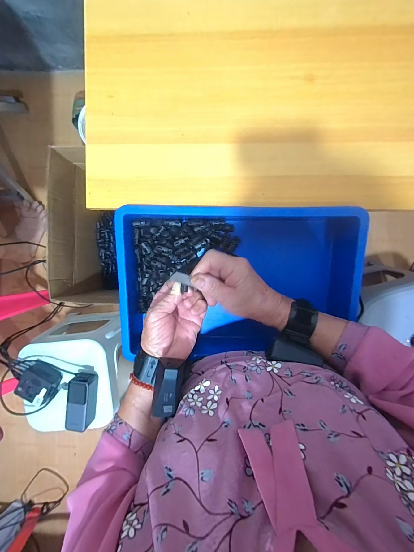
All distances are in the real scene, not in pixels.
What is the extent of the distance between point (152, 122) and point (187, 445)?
1.368 ft

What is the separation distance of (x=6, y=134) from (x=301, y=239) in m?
1.151

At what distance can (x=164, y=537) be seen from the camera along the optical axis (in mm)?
181

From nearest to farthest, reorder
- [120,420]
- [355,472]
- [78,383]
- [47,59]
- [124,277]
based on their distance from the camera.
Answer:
[355,472] → [120,420] → [124,277] → [78,383] → [47,59]

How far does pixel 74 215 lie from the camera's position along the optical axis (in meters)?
0.672

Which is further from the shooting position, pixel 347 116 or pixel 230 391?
pixel 347 116

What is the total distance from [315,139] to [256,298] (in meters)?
0.248

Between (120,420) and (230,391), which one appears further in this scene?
(120,420)

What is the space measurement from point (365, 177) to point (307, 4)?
25.1 cm

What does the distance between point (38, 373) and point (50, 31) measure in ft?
3.442

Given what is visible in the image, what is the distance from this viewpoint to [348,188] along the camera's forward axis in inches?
13.78

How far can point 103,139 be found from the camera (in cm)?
35.1

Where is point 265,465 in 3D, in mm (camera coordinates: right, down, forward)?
(51, 165, 206)

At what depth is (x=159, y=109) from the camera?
34.8 centimetres

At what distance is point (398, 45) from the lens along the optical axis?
0.330m

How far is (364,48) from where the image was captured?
328 mm

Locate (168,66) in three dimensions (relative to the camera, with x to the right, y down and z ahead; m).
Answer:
(-0.056, -0.305, 0.344)

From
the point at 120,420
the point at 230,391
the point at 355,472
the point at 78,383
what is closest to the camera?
the point at 355,472

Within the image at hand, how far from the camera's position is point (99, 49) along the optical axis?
0.341 meters

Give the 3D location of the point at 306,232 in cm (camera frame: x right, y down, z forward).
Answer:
(17.3, -7.6, 41.2)

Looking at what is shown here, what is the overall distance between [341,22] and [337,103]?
10.6cm

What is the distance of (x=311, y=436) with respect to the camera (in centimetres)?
21.6

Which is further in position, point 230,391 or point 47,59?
point 47,59
